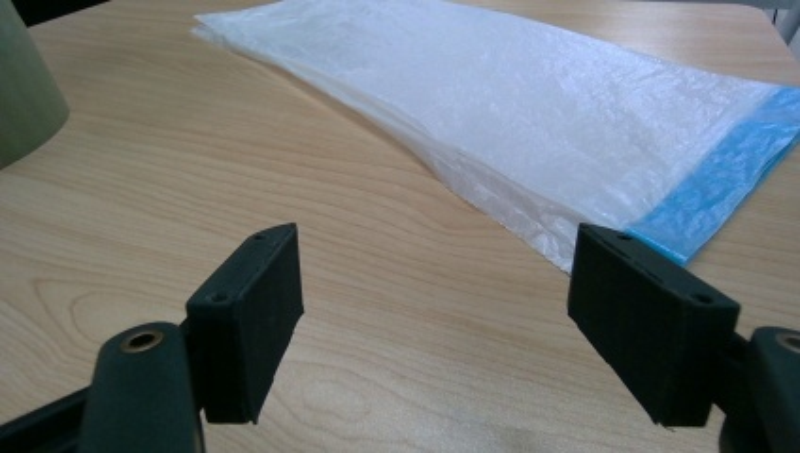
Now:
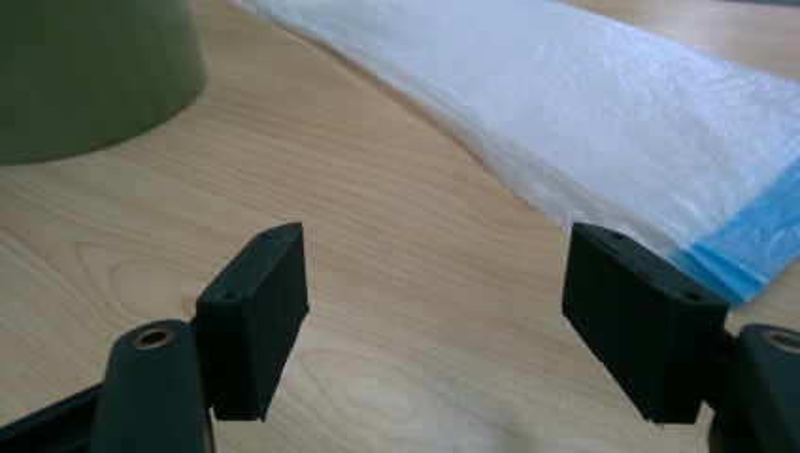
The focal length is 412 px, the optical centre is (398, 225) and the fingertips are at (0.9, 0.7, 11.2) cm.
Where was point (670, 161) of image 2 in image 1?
[604, 155]
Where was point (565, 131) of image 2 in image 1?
[508, 134]
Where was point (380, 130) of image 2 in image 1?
[333, 146]
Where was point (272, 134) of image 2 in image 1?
[227, 159]
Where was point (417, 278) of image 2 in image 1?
[369, 285]
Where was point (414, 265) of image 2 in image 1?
[366, 273]
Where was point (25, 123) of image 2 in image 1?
out of view
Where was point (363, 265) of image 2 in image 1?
[317, 277]
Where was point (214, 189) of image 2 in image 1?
[172, 216]
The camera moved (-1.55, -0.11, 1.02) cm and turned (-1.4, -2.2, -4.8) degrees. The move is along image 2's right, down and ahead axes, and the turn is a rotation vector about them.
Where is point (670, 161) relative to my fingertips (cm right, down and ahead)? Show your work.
Match in image 1: (604, 155)
Lens distortion: small
Without the rotation = (604, 155) rotated by (1.4, 2.2, 4.8) degrees = (631, 162)
Parallax in x = 631 - 670 = -39 px
Pixels from centre = 631 - 398 = 233 px
Depth = (focal length * move right - pixels from centre * move ahead) / parallax = (412 * (-1.55) - 233 * 1.02) / (-39) = (-638.6 - 237.66) / (-39) = -876.26 / (-39) = 22.5 cm
Right of the camera ≈ 15.0 cm
Down from the camera ≈ -3.6 cm
Offset = (right, down, depth) - fingertips = (15.0, -3.6, 22.5) - (0.9, 0.7, 11.2) = (14.1, -4.3, 11.3) cm
Between the fingers? no
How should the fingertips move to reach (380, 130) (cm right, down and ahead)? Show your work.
Match in image 1: (333, 146)
Lens distortion: small
Without the rotation = (333, 146) rotated by (1.4, 2.2, 4.8) degrees = (356, 131)
Parallax in x = 356 - 380 = -24 px
Pixels from centre = 356 - 398 = -42 px
Depth = (focal length * move right - pixels from centre * move ahead) / parallax = (412 * (-1.55) - (-42) * 1.02) / (-24) = (-638.6 - (-42.84)) / (-24) = -595.76 / (-24) = 24.8 cm
Right of the camera = (x - centre x) * depth / focal length = (380 - 398) * 24.8 / 412 = -1.1 cm
Down from the camera = (y - centre y) * depth / focal length = (130 - 225) * 24.8 / 412 = -5.7 cm
Offset = (right, down, depth) - fingertips = (-1.1, -5.7, 24.8) - (0.9, 0.7, 11.2) = (-2.0, -6.4, 13.6) cm
Between the fingers? no
